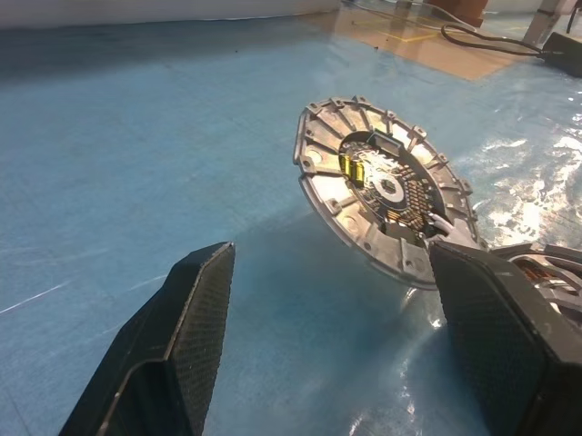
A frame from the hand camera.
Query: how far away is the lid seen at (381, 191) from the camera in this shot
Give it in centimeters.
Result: 16.5 centimeters
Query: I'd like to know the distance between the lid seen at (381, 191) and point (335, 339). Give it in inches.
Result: 2.7 inches
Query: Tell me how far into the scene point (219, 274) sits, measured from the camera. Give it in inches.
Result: 3.6 inches
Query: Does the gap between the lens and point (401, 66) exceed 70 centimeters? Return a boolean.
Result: False
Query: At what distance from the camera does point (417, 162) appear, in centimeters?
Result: 18.9 centimeters
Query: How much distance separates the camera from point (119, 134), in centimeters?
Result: 25.3 centimeters
